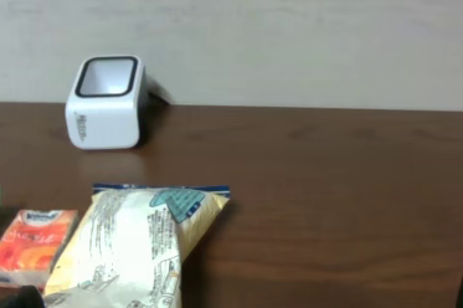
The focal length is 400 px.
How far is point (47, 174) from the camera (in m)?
0.455
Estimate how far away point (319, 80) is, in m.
0.571
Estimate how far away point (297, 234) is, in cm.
36.0
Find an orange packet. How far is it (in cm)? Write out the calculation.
Position in the image: (17, 265)
Edge pixels: (7, 286), (46, 211)
Span in pixels = sqrt((46 - 7)**2 + (286 - 211)**2) = 85 px
Real span ~ 6.9 cm
Depth = focal length * real span / span in pixels = 400 * 6.9 / 85 = 32.5 cm
